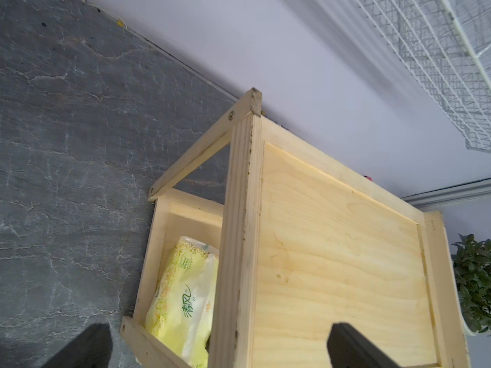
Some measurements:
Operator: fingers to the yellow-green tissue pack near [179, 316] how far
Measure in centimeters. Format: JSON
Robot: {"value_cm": 17.1}
